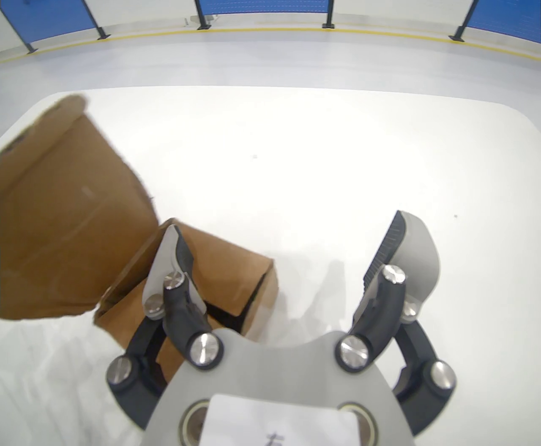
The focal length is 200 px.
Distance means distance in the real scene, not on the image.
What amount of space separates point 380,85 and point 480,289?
6.264 feet

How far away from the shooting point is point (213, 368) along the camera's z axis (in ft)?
0.18

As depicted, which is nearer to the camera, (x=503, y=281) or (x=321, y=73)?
(x=503, y=281)

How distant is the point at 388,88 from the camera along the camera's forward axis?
1565 millimetres

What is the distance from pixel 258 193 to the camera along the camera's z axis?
0.24 meters

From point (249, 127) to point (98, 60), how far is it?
10.689 feet

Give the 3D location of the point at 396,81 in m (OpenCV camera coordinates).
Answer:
(0.967, -1.094, 1.606)

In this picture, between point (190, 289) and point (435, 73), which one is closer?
point (190, 289)

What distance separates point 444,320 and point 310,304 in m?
0.11

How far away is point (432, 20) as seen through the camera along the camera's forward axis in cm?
193.4

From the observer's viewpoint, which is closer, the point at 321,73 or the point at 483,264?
the point at 483,264

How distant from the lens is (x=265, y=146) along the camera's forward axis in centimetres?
28.5

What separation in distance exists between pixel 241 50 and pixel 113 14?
6.812 ft

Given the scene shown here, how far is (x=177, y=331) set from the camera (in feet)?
0.22

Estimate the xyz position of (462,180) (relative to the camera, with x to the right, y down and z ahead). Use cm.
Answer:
(22.9, -4.5, 24.7)

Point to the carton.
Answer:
(228, 270)

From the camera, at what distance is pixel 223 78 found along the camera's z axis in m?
1.75

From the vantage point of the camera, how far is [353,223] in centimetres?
22.0
